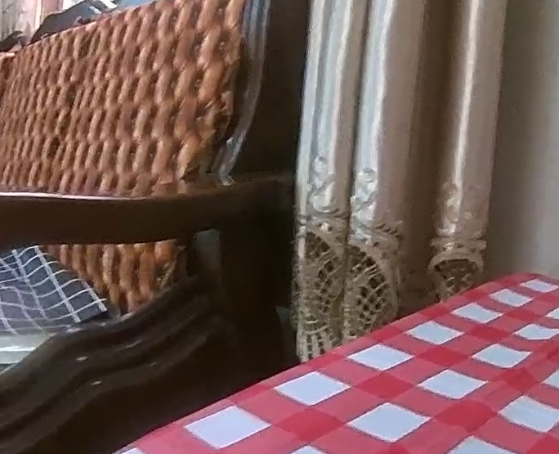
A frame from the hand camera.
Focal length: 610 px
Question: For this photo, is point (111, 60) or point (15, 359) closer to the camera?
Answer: point (15, 359)

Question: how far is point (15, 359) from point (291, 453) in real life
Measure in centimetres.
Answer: 47 cm

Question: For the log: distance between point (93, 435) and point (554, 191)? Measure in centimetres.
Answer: 57 cm

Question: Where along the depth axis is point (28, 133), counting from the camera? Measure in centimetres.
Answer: 124 cm

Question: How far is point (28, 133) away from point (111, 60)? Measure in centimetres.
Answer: 35 cm

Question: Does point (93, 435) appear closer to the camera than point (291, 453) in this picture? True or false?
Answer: false

